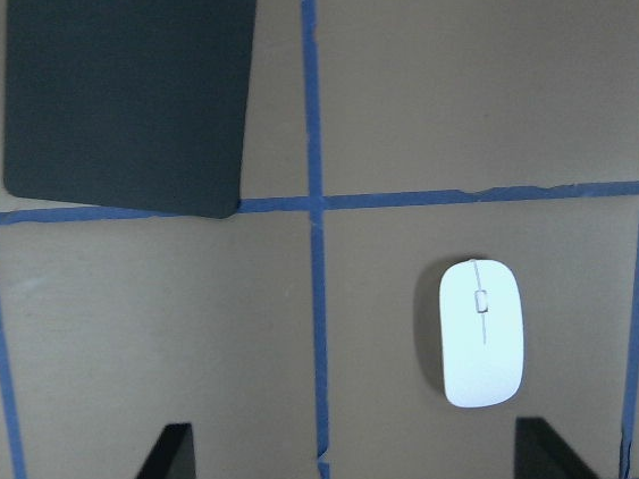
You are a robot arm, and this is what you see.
### Who is nearer to the camera, the surface at column 41, row 98 or the surface at column 344, row 458?
It looks like the surface at column 41, row 98 is nearer.

### The surface at column 530, row 291 is how far from the camera?
39.1 centimeters, roughly.

### dist the surface at column 76, row 207 to the surface at column 530, row 291?
The distance is about 33.3 centimeters.

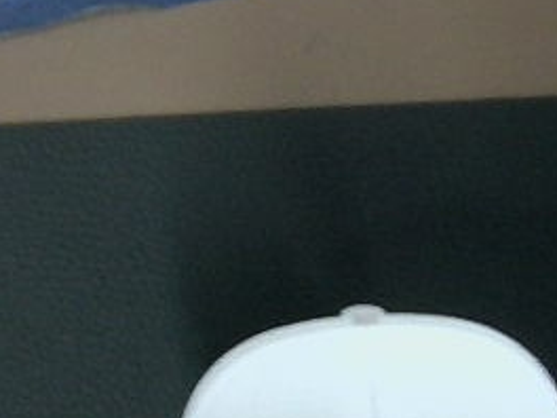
### Who is nearer to the camera, the surface at column 423, row 334 or the surface at column 517, row 60?
It looks like the surface at column 423, row 334 is nearer.

### The surface at column 231, row 36 is how far from the camera?
16.3 centimeters, roughly.

### dist the surface at column 85, row 93 to the surface at column 423, row 334?
The distance is about 7.1 centimeters.

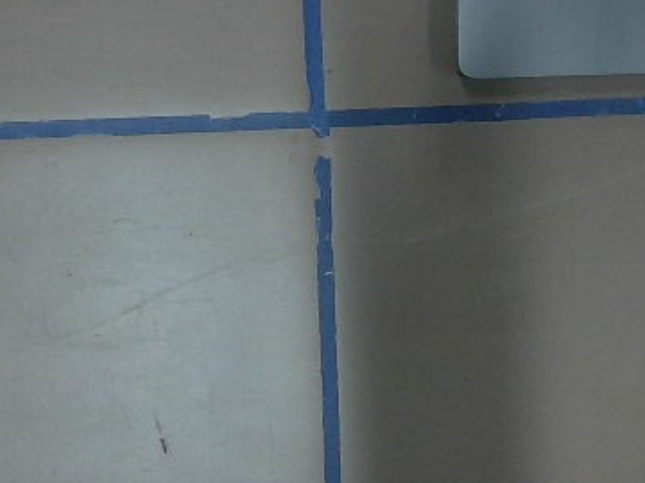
### The surface at column 498, row 462 is how far from the camera?
51.7 centimeters, roughly.

### dist the surface at column 597, row 117 to the surface at column 110, row 220?
The distance is about 29.2 centimeters.

